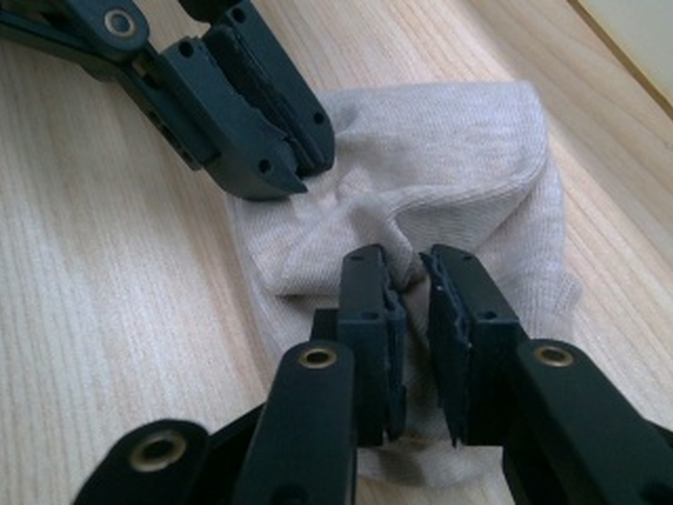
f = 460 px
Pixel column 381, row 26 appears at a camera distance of 164mm.
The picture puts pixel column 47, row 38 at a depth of 86mm.
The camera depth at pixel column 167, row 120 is 98mm.
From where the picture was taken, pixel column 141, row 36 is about 89mm away.
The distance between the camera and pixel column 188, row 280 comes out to 122mm.
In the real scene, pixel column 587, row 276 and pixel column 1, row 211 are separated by 163mm, point to point.
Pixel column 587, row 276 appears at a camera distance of 124mm.
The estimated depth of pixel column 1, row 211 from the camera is 130mm.
